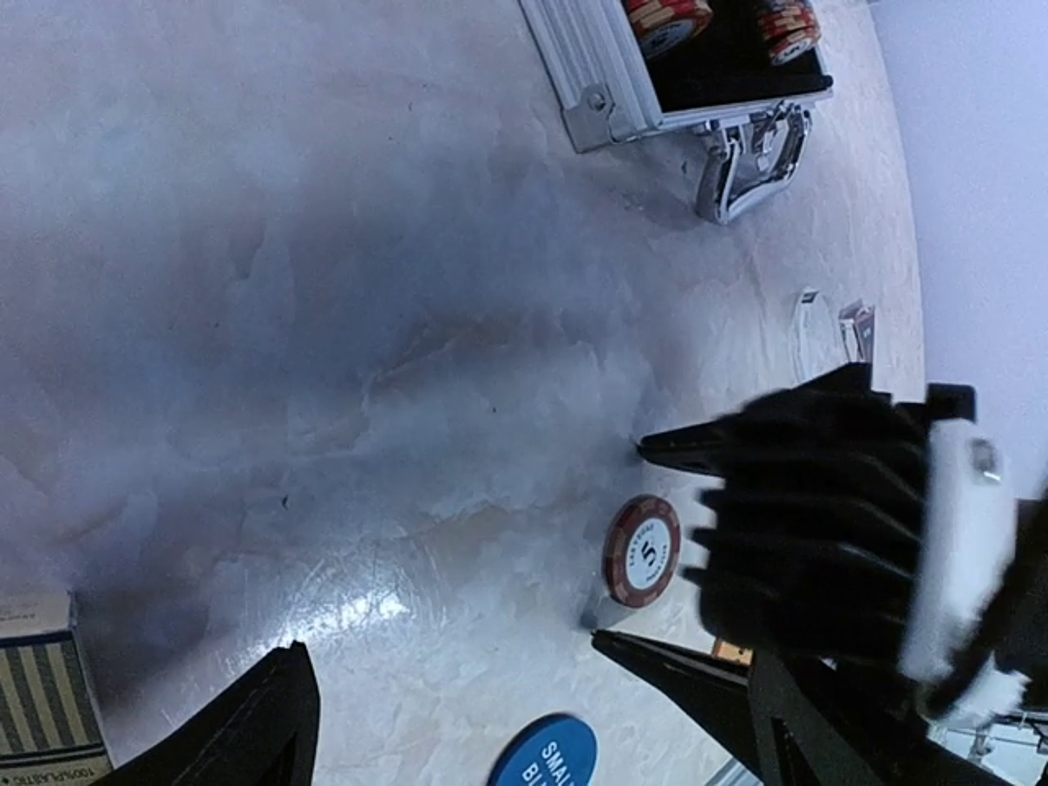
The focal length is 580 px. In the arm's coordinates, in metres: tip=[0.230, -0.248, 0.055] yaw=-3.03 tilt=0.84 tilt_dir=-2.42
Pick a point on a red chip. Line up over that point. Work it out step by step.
Red chip: pixel (642, 551)
Where the gripper would land: (392, 605)
Offset right in the image ~ 0.097 m
Offset up in the image ~ -0.007 m, after correcting for the viewing angle (in raw pixels, the point is above the landing spot)
Image right, in the arm's axes = (cos(yaw), sin(yaw)) = (cos(-3.03), sin(-3.03)) = (-0.994, -0.111)
Image up, in the arm's axes = (-sin(yaw), cos(yaw)) = (0.111, -0.994)
Move = offset right * image right + offset up * image up = 0.097 * (-0.994, -0.111) + (-0.007) * (0.111, -0.994) = (-0.097, -0.004) m
New position = tip + move = (0.230, -0.248) + (-0.097, -0.004) = (0.133, -0.252) m
Distance to move = sqrt((-0.097)**2 + (-0.004)**2) = 0.097 m
Lined up before the move (within 0.02 m)? 0.097 >= 0.02, so no
